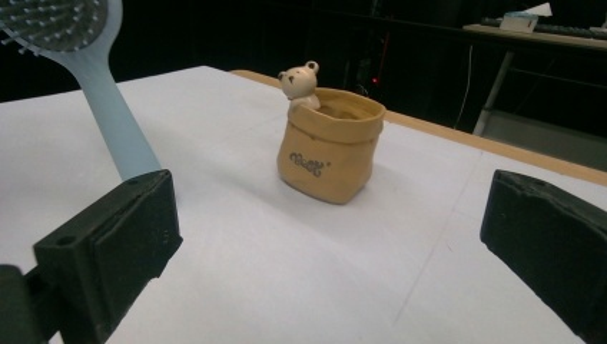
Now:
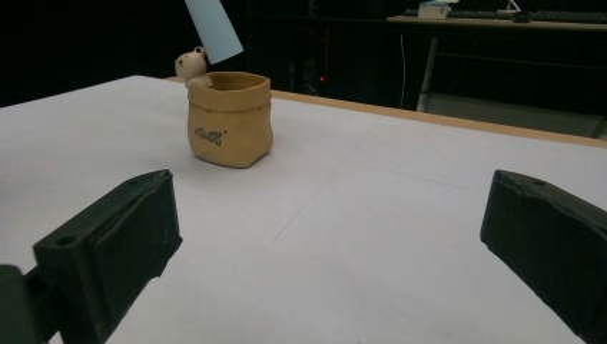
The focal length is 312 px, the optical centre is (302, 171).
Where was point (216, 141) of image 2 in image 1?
[315, 171]
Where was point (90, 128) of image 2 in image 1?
[165, 126]
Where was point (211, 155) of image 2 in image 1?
[304, 185]
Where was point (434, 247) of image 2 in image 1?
out of view
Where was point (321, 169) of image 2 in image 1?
[429, 219]
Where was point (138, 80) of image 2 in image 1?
[207, 73]
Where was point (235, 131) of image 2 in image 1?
[340, 164]
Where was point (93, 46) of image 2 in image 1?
[159, 27]
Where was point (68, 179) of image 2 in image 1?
hidden
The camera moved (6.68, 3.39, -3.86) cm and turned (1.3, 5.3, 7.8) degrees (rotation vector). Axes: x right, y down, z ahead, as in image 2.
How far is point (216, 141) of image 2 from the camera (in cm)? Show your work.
Same point in image 1: (315, 171)
Lens distortion: small
With the camera's turn undone = (315, 171) rotated by (-1.3, -5.3, -7.8) degrees = (287, 178)
Disparity in x = 287 - 216 = 71 px
Pixels from centre = 287 - 302 = -15 px
Depth = (focal length * move right - pixels from centre * move ahead) / disparity = (312 * 6.68 - (-15) * (-3.86)) / 71 = (2084.16 - 57.9) / 71 = 2026.26 / 71 = 28.5 cm
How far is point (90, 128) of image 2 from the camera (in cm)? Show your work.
Same point in image 1: (165, 126)
Lens distortion: small
With the camera's turn undone = (165, 126) rotated by (-1.3, -5.3, -7.8) degrees = (125, 153)
Disparity in x = 125 - 90 = 35 px
Pixels from centre = 125 - 302 = -177 px
Depth = (focal length * move right - pixels from centre * move ahead) / disparity = (312 * 6.68 - (-177) * (-3.86)) / 35 = (2084.16 - 683.22) / 35 = 1400.94 / 35 = 40.0 cm
